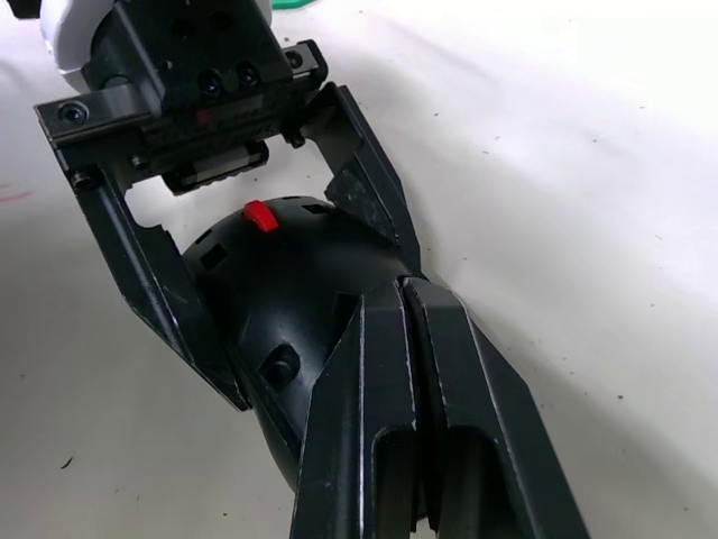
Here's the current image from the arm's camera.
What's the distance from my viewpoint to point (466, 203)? 6.7 inches
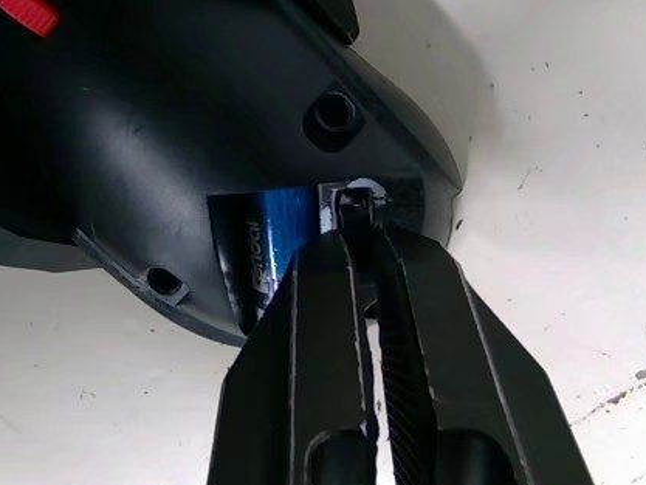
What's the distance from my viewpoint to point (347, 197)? 4.0 inches
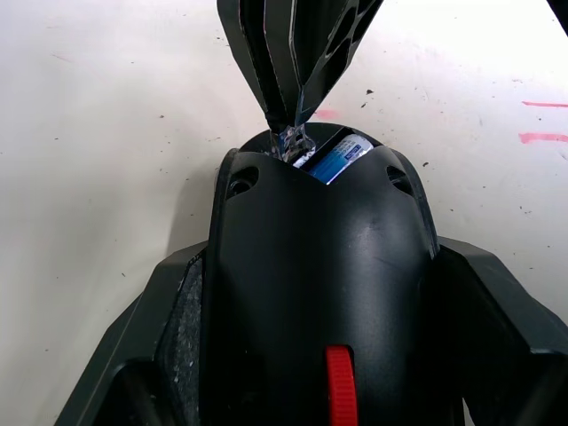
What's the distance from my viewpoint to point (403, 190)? 3.7 inches
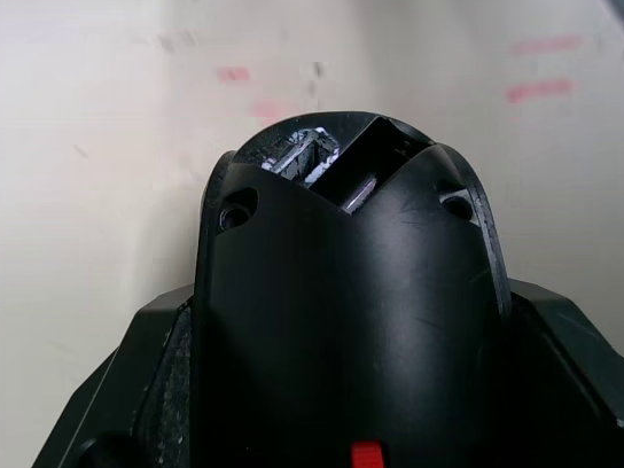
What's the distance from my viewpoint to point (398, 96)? 6.0 inches
